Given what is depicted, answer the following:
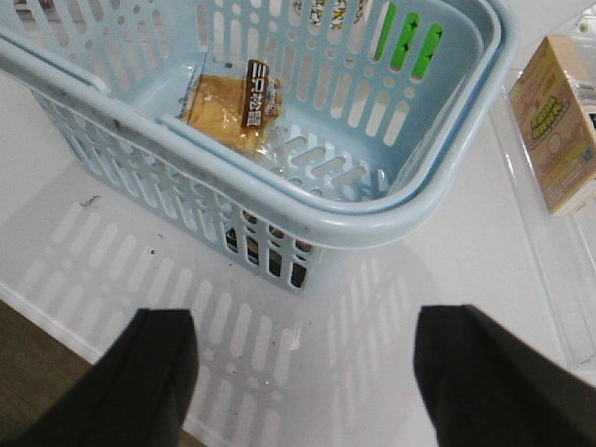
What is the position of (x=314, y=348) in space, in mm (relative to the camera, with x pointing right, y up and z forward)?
(13, -97, 381)

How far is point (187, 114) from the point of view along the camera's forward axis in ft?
1.374

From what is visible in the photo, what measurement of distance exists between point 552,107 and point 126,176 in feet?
1.264

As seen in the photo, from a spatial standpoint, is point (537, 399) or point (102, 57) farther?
point (102, 57)

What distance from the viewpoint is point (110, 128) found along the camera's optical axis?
0.249 meters

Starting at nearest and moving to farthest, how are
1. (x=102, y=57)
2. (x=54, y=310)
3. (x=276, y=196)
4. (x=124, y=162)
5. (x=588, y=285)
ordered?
(x=276, y=196)
(x=124, y=162)
(x=54, y=310)
(x=102, y=57)
(x=588, y=285)

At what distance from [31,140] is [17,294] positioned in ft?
0.491

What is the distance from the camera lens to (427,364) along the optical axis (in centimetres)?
10.2

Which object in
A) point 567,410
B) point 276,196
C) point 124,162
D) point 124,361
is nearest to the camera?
point 567,410

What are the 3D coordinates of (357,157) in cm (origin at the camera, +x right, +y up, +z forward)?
(5.8, 6.4, 46.7)

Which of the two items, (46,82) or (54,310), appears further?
(54,310)

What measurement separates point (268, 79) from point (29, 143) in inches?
8.97

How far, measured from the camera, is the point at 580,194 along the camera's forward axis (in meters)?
0.424

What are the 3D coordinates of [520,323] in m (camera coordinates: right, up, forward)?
(0.185, -0.083, 0.408)

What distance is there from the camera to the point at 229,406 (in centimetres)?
35.6

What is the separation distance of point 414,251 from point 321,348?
123 millimetres

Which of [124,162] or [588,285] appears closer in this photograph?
[124,162]

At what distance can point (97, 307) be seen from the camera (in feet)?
1.245

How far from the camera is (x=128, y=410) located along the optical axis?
0.082m

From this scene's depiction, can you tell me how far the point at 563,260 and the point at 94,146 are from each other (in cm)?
40.8

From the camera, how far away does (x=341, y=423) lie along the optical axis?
1.173 feet

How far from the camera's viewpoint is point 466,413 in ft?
0.263

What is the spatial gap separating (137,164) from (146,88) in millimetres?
169
